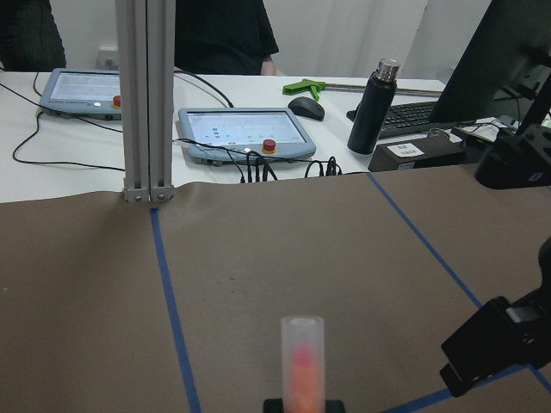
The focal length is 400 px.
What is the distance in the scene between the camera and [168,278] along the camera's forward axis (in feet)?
1.608

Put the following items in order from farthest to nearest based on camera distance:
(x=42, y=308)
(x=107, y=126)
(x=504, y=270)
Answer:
(x=107, y=126) > (x=504, y=270) > (x=42, y=308)

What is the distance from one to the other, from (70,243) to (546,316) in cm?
50.1

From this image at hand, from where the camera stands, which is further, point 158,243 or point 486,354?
point 158,243

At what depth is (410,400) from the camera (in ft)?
1.386

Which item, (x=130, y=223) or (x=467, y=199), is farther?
(x=467, y=199)

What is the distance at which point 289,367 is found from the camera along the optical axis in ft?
0.507

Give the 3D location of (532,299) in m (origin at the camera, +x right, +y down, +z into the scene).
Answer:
(0.168, 0.060, 0.261)

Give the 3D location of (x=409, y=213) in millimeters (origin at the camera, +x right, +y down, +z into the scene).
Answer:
(228, 10, 682)

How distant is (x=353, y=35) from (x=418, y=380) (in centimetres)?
235.6

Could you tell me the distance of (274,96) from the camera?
1202 millimetres

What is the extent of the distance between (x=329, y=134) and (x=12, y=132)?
0.741 m

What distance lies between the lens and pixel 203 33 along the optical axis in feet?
4.637

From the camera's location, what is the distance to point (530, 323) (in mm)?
246

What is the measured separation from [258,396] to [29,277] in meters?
0.293

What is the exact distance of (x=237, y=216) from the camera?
0.600 meters

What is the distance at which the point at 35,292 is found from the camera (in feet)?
1.456

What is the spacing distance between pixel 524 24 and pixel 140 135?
2.645 feet

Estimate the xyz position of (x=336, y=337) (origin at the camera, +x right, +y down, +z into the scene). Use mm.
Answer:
(71, 151, 467)

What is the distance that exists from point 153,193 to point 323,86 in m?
0.879

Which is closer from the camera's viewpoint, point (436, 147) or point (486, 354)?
point (486, 354)

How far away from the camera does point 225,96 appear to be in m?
1.104

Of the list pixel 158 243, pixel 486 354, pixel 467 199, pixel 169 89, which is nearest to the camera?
pixel 486 354
